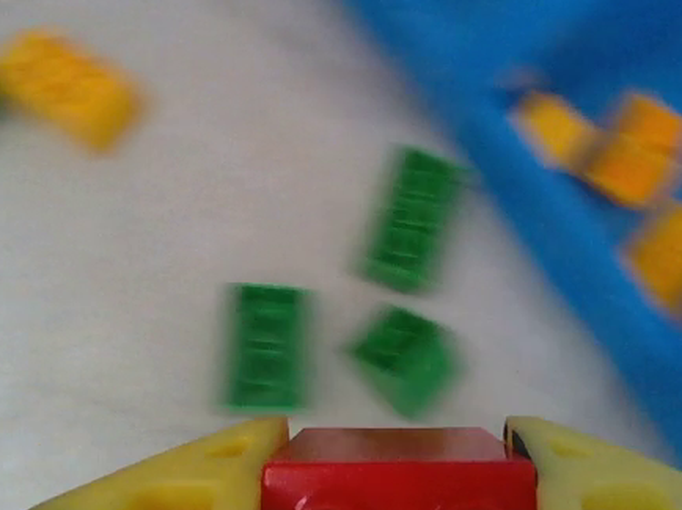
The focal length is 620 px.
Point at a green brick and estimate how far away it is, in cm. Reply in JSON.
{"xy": [404, 353], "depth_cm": 24.5}
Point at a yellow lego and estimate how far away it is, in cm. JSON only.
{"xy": [49, 77], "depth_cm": 25.4}
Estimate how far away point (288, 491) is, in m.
0.069
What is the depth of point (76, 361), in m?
0.232
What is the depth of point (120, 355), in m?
0.237
